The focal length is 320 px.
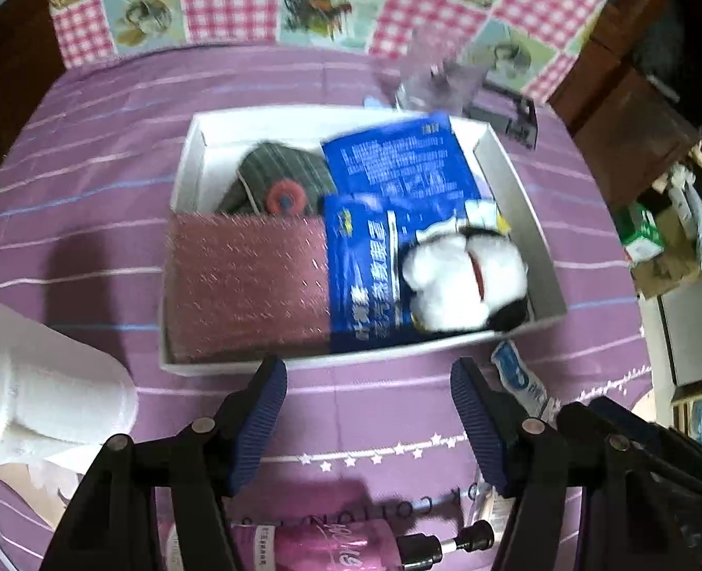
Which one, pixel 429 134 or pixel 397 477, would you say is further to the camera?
pixel 429 134

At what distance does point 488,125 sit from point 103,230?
14.44 inches

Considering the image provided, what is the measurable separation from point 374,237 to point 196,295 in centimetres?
10.9

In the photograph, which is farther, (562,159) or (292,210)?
(562,159)

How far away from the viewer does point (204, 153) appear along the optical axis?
9.52 inches

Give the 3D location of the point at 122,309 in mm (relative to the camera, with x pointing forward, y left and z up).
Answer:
(190, 168, -18)

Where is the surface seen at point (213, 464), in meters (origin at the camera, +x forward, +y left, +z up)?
(0.067, 0.036, -0.046)

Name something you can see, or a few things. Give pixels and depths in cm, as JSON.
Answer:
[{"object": "bed", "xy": [101, 180], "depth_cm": 22.4}]

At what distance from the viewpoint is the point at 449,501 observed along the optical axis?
174mm

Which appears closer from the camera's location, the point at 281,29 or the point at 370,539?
the point at 370,539

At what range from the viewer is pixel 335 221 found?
0.18 meters

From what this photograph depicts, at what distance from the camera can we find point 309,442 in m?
0.18

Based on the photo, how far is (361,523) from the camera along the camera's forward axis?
0.15 m

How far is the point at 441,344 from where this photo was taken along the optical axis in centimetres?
17.3

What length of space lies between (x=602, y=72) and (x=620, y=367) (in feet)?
1.50

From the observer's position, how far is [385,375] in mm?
203

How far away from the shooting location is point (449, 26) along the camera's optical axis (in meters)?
0.29

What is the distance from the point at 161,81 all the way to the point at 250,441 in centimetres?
41.2
